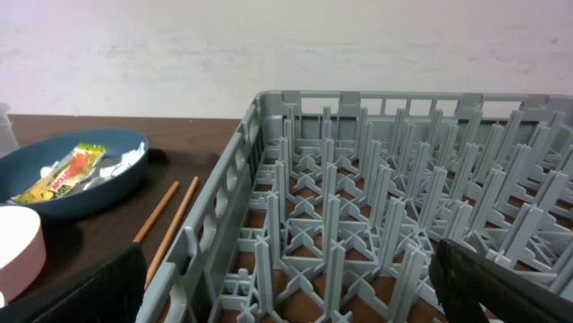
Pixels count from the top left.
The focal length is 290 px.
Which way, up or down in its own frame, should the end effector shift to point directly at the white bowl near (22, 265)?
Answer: down
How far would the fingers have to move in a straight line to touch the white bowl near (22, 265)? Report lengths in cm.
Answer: 29.4
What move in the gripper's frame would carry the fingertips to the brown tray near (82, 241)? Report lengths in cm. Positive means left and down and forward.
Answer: 22.9, 14.9, 18.5
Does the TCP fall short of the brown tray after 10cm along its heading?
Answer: yep
